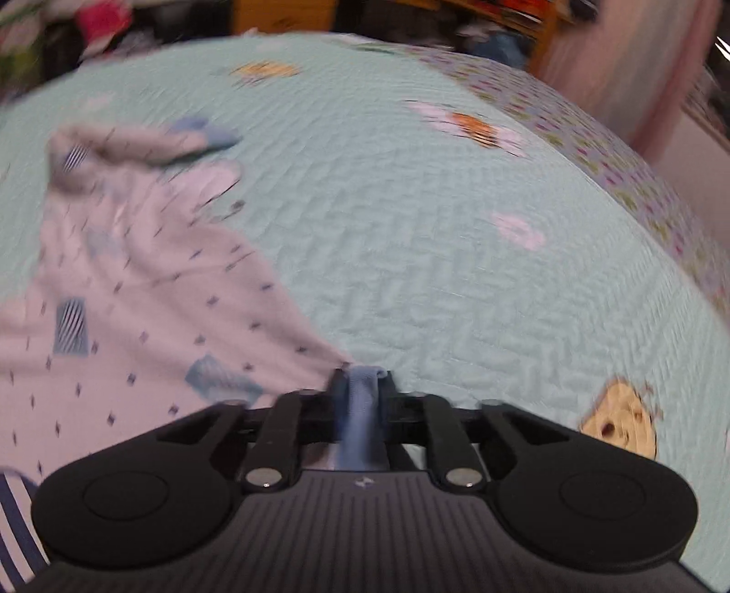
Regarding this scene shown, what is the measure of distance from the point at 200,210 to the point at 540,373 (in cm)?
23.4

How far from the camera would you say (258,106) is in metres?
0.321

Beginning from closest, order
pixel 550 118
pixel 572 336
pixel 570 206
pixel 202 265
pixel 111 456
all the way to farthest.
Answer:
1. pixel 111 456
2. pixel 202 265
3. pixel 572 336
4. pixel 570 206
5. pixel 550 118

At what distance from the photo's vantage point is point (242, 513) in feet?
0.152

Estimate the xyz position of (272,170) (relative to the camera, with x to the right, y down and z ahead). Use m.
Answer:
(-0.072, -0.099, 0.247)

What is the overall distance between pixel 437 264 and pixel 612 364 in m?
0.151

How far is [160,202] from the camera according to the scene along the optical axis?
0.623 feet

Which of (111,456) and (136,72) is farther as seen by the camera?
(136,72)

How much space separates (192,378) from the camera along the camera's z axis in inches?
4.68

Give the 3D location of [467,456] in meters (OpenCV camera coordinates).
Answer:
(0.021, 0.033, 0.062)

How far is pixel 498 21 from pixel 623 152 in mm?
1378

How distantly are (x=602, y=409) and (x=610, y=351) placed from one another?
55 mm

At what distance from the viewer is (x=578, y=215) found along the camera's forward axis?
1.050 feet

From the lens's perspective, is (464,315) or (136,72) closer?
(464,315)

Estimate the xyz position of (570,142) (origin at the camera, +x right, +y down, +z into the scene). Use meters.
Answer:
(0.413, -0.310, 0.541)

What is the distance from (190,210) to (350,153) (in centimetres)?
15.4

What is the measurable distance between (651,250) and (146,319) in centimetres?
53.0

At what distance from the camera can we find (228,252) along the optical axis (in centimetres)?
17.7

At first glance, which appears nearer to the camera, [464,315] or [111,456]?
[111,456]

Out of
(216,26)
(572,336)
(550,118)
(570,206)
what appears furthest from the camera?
(216,26)

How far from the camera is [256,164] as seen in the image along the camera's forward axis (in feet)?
0.816

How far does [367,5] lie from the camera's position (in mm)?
1275

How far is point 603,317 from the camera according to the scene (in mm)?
224
